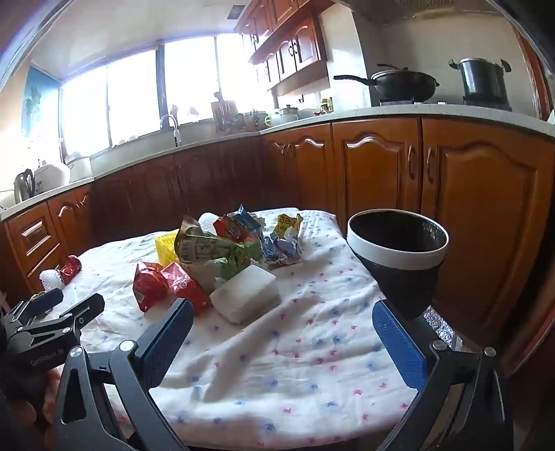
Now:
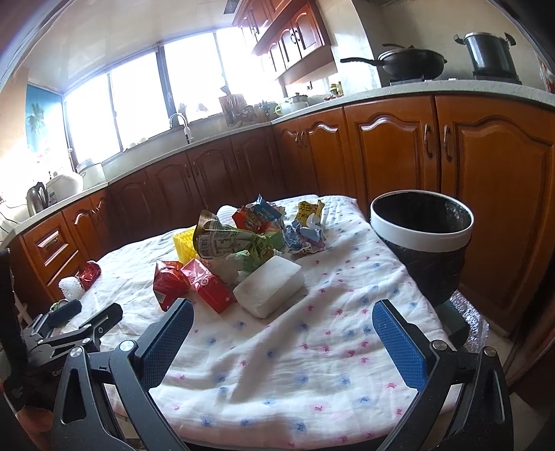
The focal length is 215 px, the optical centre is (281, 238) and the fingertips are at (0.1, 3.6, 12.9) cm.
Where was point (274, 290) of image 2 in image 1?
[249, 297]
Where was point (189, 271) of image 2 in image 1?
[169, 274]
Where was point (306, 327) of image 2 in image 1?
[277, 334]
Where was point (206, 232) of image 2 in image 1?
[188, 237]
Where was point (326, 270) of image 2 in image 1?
[300, 281]
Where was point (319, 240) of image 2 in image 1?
[295, 253]
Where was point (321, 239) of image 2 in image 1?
[297, 252]
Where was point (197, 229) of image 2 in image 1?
[179, 234]
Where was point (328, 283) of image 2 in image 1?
[301, 294]
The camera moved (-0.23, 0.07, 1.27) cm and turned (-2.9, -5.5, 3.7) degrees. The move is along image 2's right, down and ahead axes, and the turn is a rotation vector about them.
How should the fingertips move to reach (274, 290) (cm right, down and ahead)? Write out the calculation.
Same point in image 1: (249, 297)
Lens distortion: small
Corrected for the turn = (249, 297) rotated by (2.9, 5.5, -3.7) degrees = (274, 286)
Disparity in y = 286 - 290 = -4 px, too small to triangulate
Depth ~ 23.5 cm
Right of the camera = (x - centre x) * depth / focal length = (274 - 281) * 23.5 / 215 = -0.8 cm
Down from the camera = (y - centre y) * depth / focal length = (290 - 238) * 23.5 / 215 = 5.7 cm
From the fingertips = (right, down, depth) - fingertips = (-0.8, 5.7, 23.5) - (0.1, 3.6, 12.9) = (-0.9, 2.1, 10.6) cm
Would the fingertips close on that exact spot? no
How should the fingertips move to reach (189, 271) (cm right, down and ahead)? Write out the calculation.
Same point in image 1: (169, 274)
Lens distortion: too large to triangulate
Depth ~ 28.2 cm
Right of the camera ~ -13.1 cm
Down from the camera ~ 4.8 cm
From the fingertips = (right, down, depth) - fingertips = (-13.1, 4.8, 28.2) - (0.1, 3.6, 12.9) = (-13.2, 1.2, 15.3) cm
Would the fingertips close on that exact spot? no
